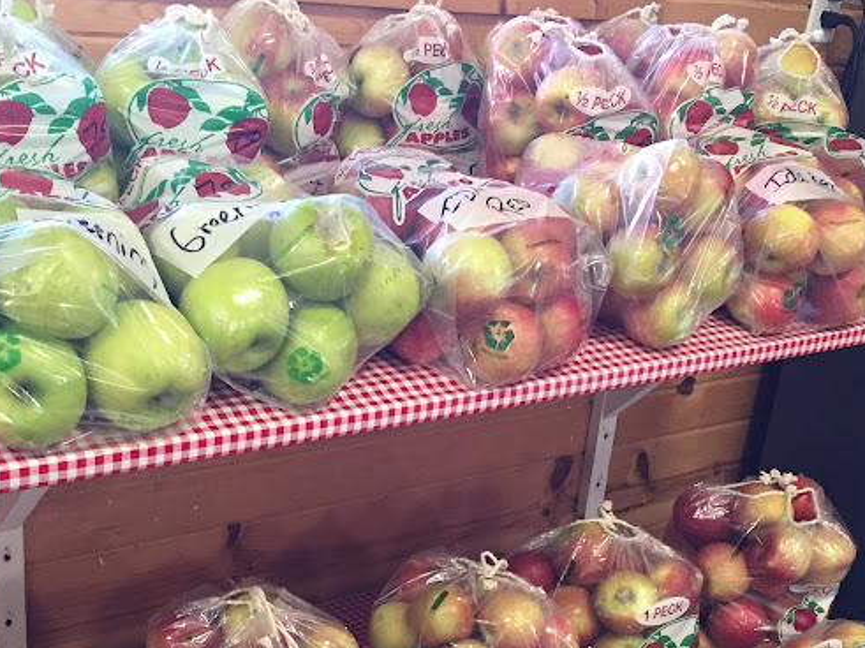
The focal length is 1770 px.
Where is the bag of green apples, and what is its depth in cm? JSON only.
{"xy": [37, 314], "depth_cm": 108.4}
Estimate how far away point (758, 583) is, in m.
1.698
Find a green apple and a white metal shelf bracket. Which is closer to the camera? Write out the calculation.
Green apple: pixel (145, 367), depth ≈ 110.0 cm
White metal shelf bracket: pixel (7, 573), depth ≈ 154.7 cm
Compare the depths: 110.0 < 154.7
Closer to the camera: green apple
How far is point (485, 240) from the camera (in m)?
1.279
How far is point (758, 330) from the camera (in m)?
1.450
